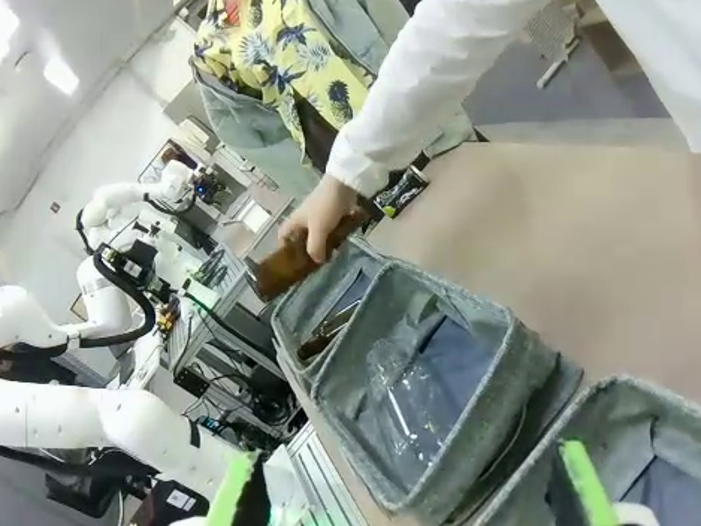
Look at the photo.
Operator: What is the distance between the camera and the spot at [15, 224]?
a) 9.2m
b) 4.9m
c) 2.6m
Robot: b
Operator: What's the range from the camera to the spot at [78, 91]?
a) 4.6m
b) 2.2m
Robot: a
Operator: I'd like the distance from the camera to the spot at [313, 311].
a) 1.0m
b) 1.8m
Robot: a
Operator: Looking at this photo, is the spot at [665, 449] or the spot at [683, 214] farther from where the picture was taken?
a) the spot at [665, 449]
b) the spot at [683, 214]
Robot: b
